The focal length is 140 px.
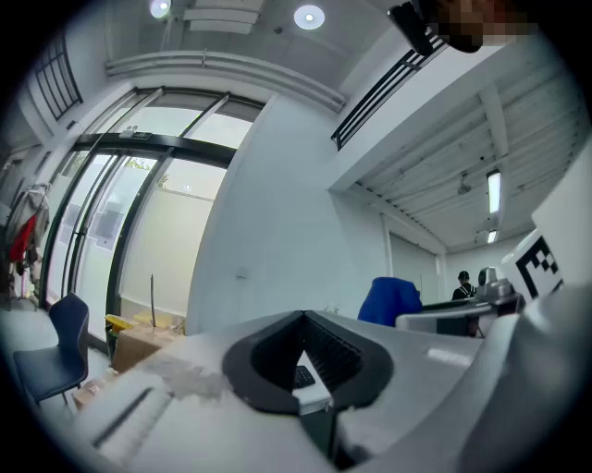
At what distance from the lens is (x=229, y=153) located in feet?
4.956

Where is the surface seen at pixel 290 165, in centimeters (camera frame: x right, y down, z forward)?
(-9.7, -87.6, 154.7)

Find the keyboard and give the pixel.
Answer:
(302, 377)

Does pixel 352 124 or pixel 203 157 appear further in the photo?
pixel 352 124

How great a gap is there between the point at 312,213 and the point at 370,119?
1184 mm

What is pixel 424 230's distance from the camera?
262.9 centimetres

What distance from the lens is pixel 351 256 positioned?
5.191ft

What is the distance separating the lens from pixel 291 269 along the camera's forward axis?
1234 millimetres

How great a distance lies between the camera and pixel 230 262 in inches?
40.69

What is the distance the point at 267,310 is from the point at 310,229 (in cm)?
87.1

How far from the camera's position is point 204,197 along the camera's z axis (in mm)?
1383

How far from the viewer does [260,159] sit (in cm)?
139.2

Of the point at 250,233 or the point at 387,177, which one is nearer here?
the point at 250,233

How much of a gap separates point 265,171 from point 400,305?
155.9 cm

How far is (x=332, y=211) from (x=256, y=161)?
1043 mm

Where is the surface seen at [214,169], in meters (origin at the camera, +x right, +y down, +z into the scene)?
(-1.088, -0.892, 1.512)

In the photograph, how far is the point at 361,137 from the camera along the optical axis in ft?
3.859

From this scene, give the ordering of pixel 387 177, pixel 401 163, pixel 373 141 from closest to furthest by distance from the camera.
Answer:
1. pixel 373 141
2. pixel 401 163
3. pixel 387 177
